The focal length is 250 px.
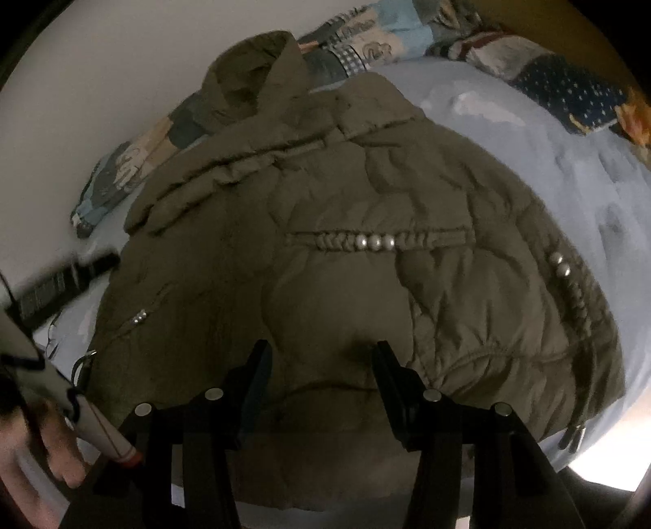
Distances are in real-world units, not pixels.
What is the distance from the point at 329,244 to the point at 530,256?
0.140m

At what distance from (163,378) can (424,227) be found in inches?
9.53

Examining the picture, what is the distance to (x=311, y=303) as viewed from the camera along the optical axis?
15.8 centimetres

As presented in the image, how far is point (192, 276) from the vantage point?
21.9 cm

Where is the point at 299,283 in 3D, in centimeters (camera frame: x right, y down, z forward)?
(-1.5, 0.2, 16.9)

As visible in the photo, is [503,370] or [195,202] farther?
[195,202]

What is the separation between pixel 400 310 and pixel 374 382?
0.142 ft

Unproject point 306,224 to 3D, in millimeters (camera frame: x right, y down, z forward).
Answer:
(-12, -45, 195)

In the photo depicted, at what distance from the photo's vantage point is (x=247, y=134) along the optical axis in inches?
10.41

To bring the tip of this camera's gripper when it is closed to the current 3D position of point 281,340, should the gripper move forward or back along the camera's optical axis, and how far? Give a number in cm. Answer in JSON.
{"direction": "forward", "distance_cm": 2.5}

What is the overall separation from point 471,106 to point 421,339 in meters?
0.404

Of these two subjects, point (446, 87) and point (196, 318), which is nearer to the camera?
point (196, 318)

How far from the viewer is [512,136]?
0.724ft

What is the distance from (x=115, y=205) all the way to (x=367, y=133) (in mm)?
931

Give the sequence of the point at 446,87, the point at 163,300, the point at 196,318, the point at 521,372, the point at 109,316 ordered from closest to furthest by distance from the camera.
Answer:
the point at 521,372 < the point at 196,318 < the point at 163,300 < the point at 109,316 < the point at 446,87

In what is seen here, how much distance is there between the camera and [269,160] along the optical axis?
0.265 meters

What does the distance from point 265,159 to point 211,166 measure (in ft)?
0.240

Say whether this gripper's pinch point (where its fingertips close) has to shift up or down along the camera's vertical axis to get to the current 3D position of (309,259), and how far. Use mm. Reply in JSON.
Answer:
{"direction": "up", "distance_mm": 52}

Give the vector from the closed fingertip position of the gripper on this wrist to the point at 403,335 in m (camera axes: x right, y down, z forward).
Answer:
(0.045, -0.006, 0.002)

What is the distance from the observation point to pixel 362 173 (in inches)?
8.46

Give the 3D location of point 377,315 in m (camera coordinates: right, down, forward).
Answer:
(0.032, 0.020, 0.141)

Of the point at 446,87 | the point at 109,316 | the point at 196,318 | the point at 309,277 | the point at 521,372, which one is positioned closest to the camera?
the point at 521,372

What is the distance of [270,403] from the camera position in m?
0.138

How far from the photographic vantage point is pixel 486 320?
114 millimetres

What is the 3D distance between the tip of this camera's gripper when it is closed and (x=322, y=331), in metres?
0.018

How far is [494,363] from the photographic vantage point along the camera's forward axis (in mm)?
104
